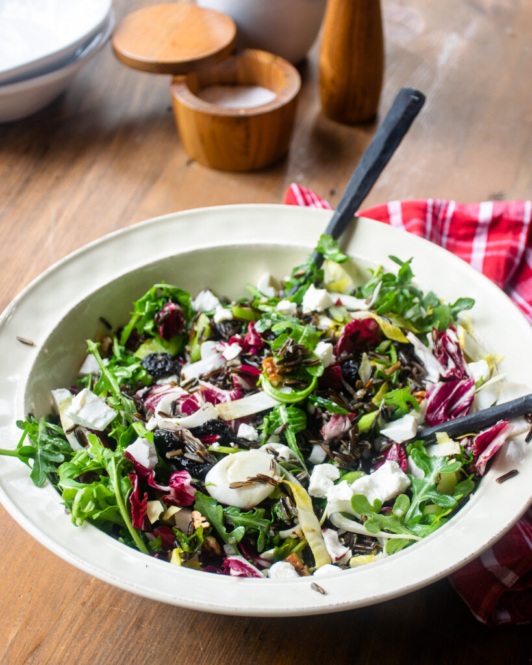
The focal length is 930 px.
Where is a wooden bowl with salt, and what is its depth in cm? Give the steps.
Position in the image: (236, 111)
Edges: (180, 139), (299, 79)
Apparent size = √((299 - 180)² + (139 - 79)²) = 133 px
Real size ≈ 9.5 cm
Depth = focal length × real size / apparent size = 930 × 9.5 / 133 = 66.4 cm
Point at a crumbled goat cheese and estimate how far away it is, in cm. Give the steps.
Position in the image: (382, 482)
Edges: (353, 492), (407, 475)
Apparent size = √((407 - 353)² + (492 - 475)²) = 57 px
Real size ≈ 2.8 cm
Depth = focal length × real size / apparent size = 930 × 2.8 / 57 = 45.7 cm
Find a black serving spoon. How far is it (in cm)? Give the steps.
Position in the image: (373, 162)
Edges: (291, 293), (417, 89)
Apparent size = √((417 - 291)² + (293 - 89)²) = 240 px
Real size ≈ 14.1 cm
Depth = focal length × real size / apparent size = 930 × 14.1 / 240 = 54.6 cm
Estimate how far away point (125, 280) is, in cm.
53.6
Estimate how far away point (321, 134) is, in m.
0.724
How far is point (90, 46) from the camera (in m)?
0.683
